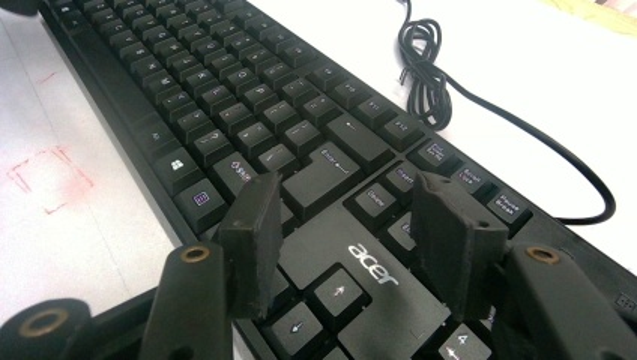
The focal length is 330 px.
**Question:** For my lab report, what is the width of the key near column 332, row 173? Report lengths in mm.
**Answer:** 20 mm.

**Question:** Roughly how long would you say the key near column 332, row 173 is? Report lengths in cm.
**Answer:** 3.6 cm.

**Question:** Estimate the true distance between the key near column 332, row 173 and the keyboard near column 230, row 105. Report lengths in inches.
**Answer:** 2.8 in.

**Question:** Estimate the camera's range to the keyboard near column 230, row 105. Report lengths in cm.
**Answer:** 17.5 cm.

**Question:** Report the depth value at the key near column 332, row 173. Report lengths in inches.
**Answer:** 5.8 in.

